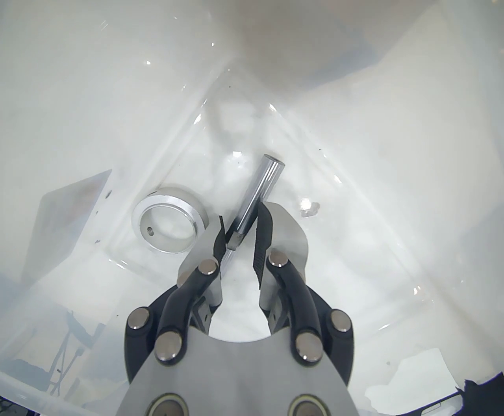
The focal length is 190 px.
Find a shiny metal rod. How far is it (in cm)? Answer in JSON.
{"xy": [260, 186], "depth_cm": 13.0}
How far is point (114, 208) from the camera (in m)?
0.14
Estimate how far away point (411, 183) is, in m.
0.13
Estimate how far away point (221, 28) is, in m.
0.10
